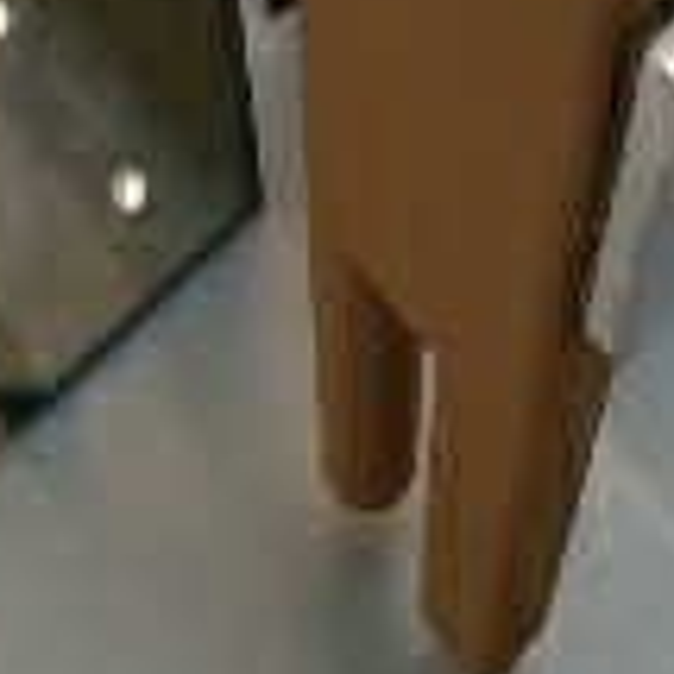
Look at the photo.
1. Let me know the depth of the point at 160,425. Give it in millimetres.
about 276 millimeters
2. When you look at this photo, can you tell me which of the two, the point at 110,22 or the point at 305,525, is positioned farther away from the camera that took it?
the point at 110,22
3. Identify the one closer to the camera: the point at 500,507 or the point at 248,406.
the point at 500,507
